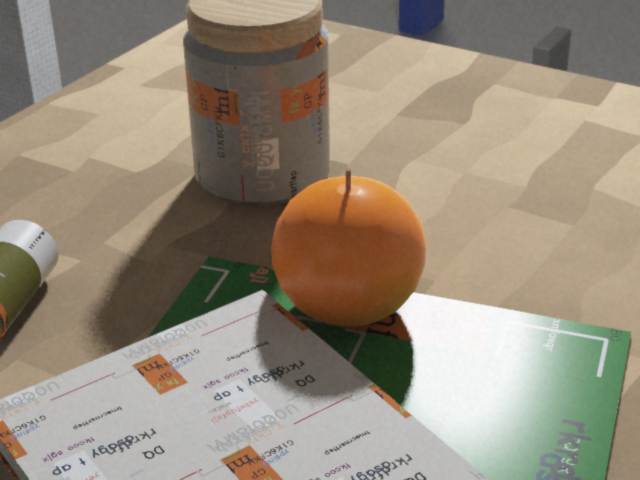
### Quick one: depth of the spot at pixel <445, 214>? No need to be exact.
0.63 meters

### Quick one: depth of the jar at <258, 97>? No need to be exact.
0.60 meters

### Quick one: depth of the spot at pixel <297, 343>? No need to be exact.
0.51 meters

